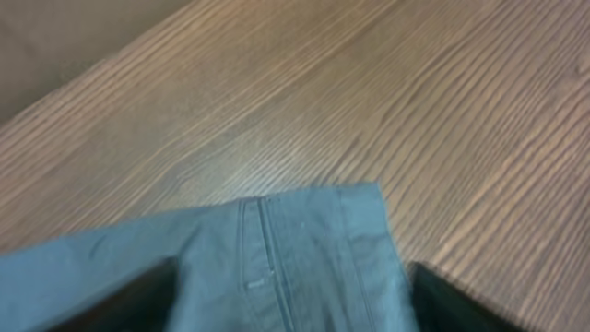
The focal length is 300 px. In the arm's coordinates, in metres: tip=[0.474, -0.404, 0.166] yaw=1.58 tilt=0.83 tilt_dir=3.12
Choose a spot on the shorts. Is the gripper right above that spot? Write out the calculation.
Shorts: pixel (295, 249)
Going straight down, the gripper lands at: (287, 279)
Error right in the image ≈ 0.006 m
Error up in the image ≈ 0.025 m
Image right, in the arm's axes = (cos(yaw), sin(yaw)) = (cos(1.58), sin(1.58)) = (-0.009, 1.000)
Image up, in the arm's axes = (-sin(yaw), cos(yaw)) = (-1.000, -0.009)
Move = error right × image right + error up × image up = 0.006 × (-0.009, 1.000) + 0.025 × (-1.000, -0.009) = (-0.025, 0.006) m
Goal = tip + move = (0.474, -0.404) + (-0.025, 0.006) = (0.449, -0.398) m
Distance to move = √((-0.025)² + 0.006²) = 0.026 m
Lined up (within 0.02 m)? 0.026 ≥ 0.02, so no
